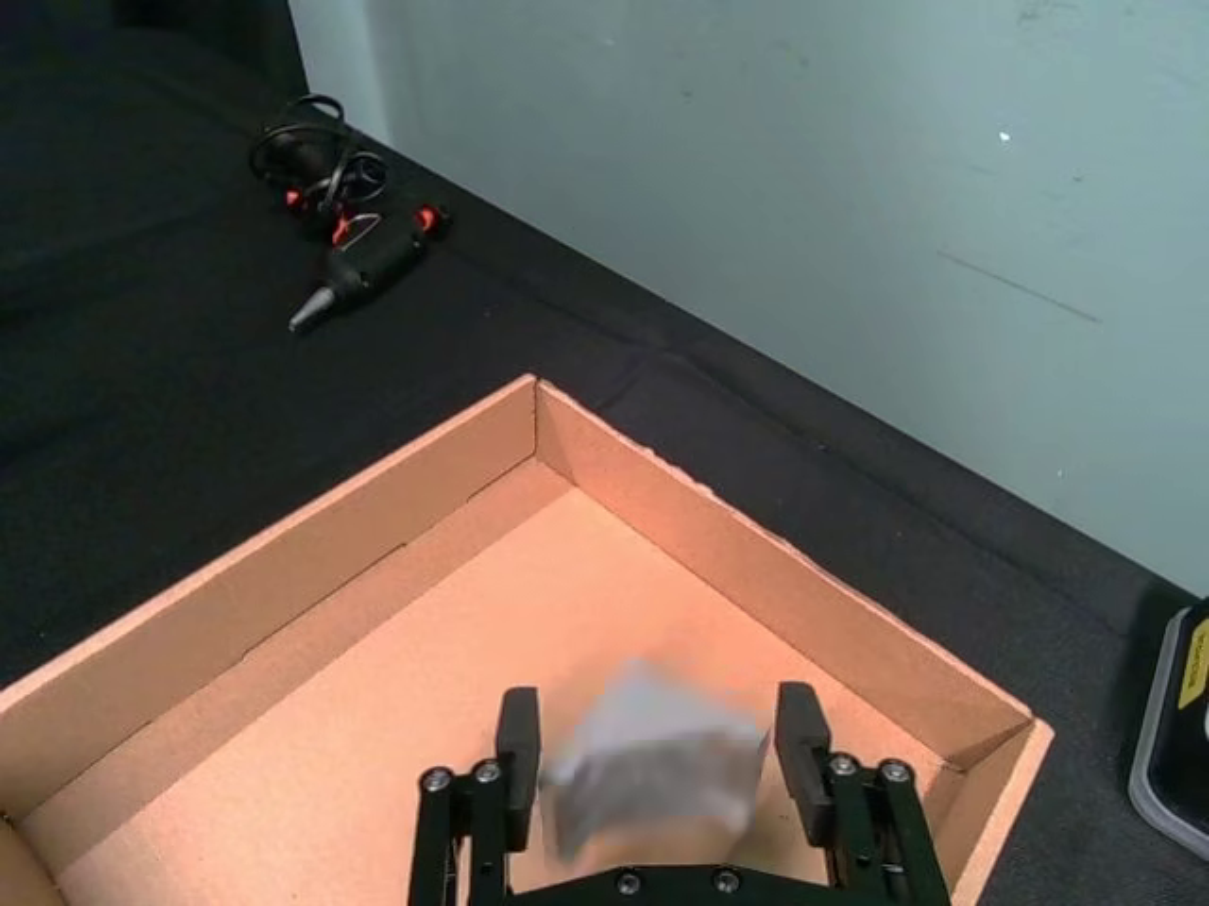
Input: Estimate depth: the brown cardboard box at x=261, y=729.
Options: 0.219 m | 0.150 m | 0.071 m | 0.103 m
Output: 0.219 m
